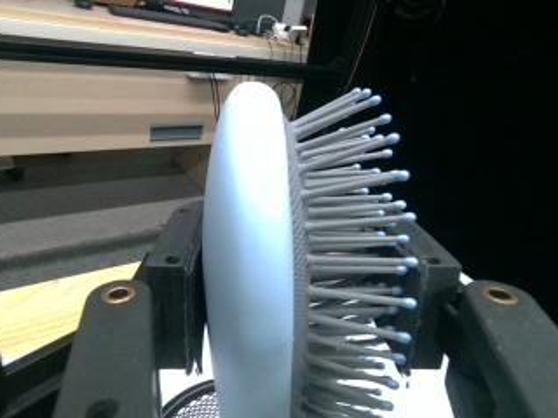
> Not the pixel distance, the real one: how far is the spot at x=122, y=394 from the spot at x=143, y=314? Use millimetres. Answer in a sentence.
It's about 17 millimetres.
> Along the viewing direction, how far away is the spot at x=485, y=60? Use millimetres. Tell me briefly.
About 1128 millimetres from the camera.
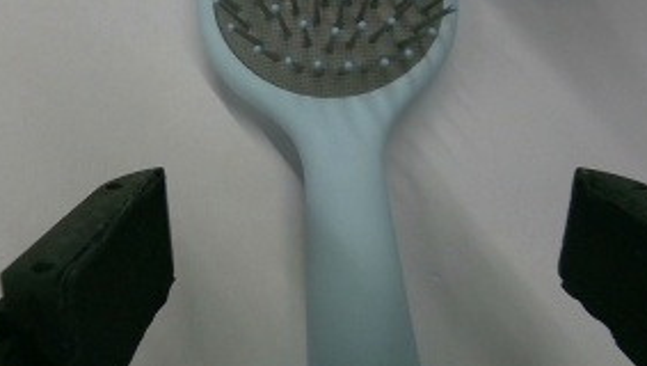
> Not the pixel distance, the real one: how far is the spot at x=206, y=149 from the spot at x=341, y=250? Use millimetres. Answer in a sentence.
It's about 50 millimetres.
> Along the viewing direction, how far away is the spot at x=174, y=357? Use millimetres. Tell me briefly.
About 129 millimetres from the camera.
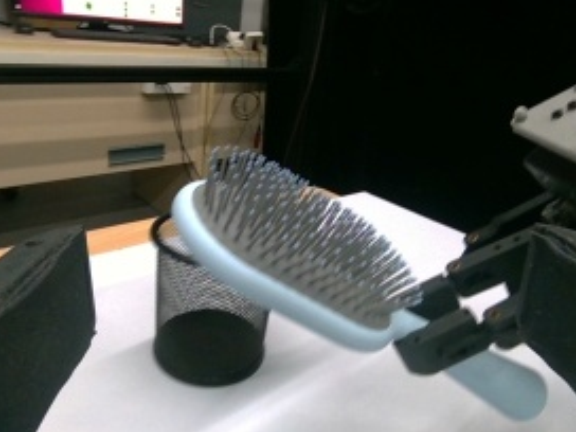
> Not the pixel distance, the real one: how far is the spot at x=352, y=5 from the spot at x=168, y=242? Use millimetres. Answer in a sentence.
It's about 1419 millimetres.
> Along the viewing direction, how far away is the spot at x=168, y=242? Use millimetres. Tell me briefly.
About 303 millimetres from the camera.
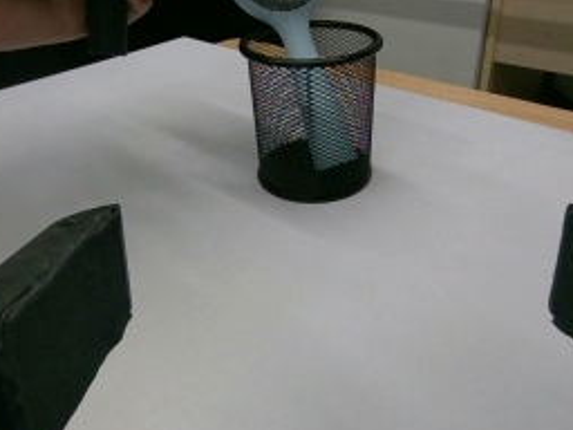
> Not the pixel distance, the real one: how far is the spot at x=285, y=151 from the spot at x=213, y=422? Use millimetres. Answer in a sentence.
It's about 168 millimetres.
> Along the viewing direction, how far away is the spot at x=43, y=422? Use millimetres. Tell me briefly.
About 68 millimetres from the camera.
